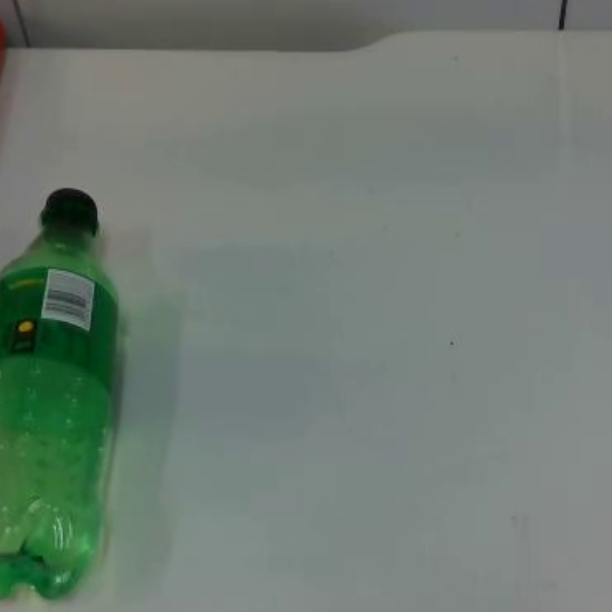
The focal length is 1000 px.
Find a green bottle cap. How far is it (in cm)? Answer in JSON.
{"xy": [71, 207], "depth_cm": 56.1}
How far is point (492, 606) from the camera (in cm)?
43.3
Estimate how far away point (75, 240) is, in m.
0.556
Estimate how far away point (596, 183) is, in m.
0.612
